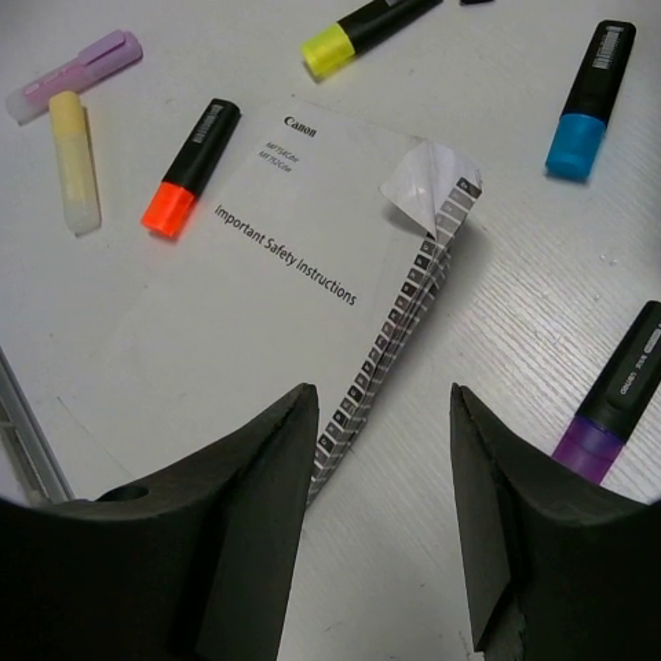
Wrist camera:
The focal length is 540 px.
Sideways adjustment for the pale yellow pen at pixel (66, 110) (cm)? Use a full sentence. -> Compared with the fingertips, the pale yellow pen at pixel (66, 110) sits off to the side by 25.3 centimeters to the left.
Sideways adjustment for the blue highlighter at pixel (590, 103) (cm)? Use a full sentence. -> Compared with the fingertips, the blue highlighter at pixel (590, 103) sits off to the side by 11.2 centimeters to the right.
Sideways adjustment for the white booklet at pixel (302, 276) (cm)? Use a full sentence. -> Compared with the fingertips, the white booklet at pixel (302, 276) sits off to the side by 5.7 centimeters to the left.
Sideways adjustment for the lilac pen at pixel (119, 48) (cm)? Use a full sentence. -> Compared with the fingertips, the lilac pen at pixel (119, 48) sits off to the side by 21.9 centimeters to the left.
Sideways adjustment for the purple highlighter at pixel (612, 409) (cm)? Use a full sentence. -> Compared with the fingertips, the purple highlighter at pixel (612, 409) sits off to the side by 10.7 centimeters to the right.
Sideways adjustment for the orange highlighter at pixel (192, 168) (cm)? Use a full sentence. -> Compared with the fingertips, the orange highlighter at pixel (192, 168) sits off to the side by 14.1 centimeters to the left.
